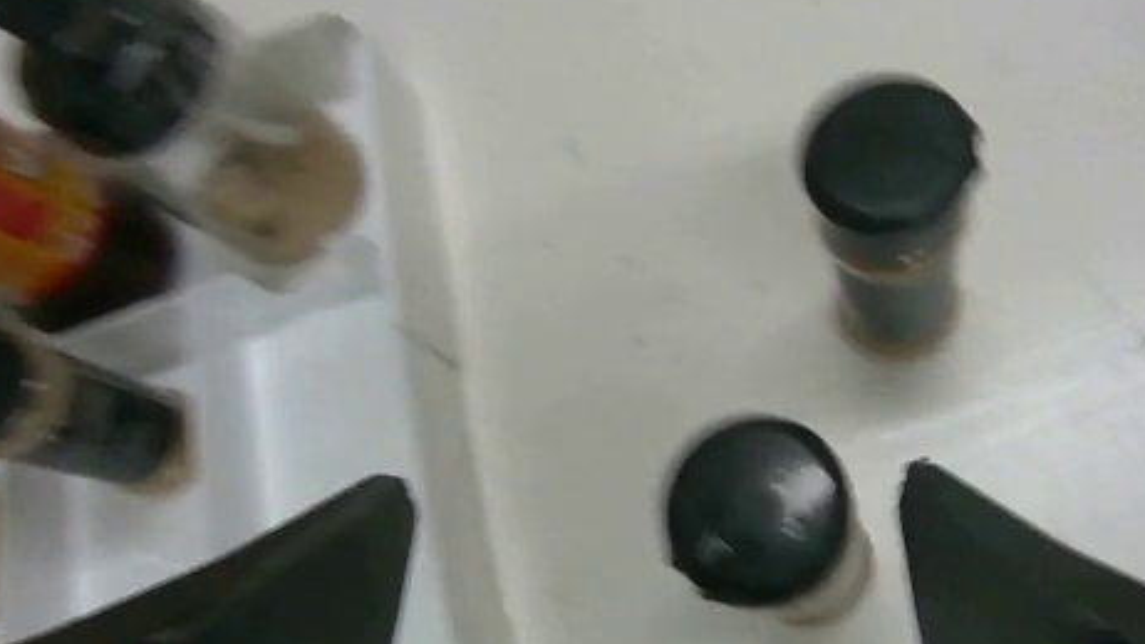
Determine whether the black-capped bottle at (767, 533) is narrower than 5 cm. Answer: Yes
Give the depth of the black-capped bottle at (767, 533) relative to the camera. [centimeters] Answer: About 19.4 cm from the camera.
